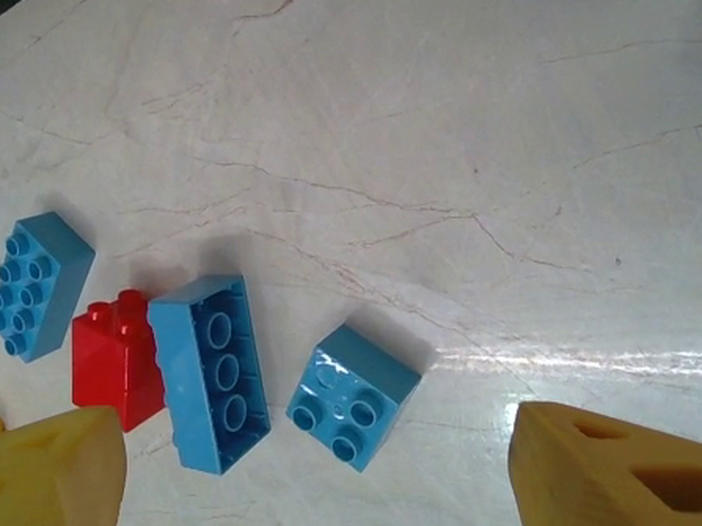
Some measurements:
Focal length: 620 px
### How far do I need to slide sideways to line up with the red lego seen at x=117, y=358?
left by 7.2 cm

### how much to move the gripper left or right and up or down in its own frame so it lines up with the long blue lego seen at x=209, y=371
left by 3.6 cm, down by 7.6 cm

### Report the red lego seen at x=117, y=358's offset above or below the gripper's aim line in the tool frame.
down by 8.0 cm

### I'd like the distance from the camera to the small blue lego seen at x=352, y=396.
19.3 cm

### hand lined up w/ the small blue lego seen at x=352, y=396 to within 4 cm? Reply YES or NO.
NO

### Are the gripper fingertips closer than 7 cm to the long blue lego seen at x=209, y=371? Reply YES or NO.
NO

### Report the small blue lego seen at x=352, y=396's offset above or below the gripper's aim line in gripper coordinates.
down by 6.6 cm

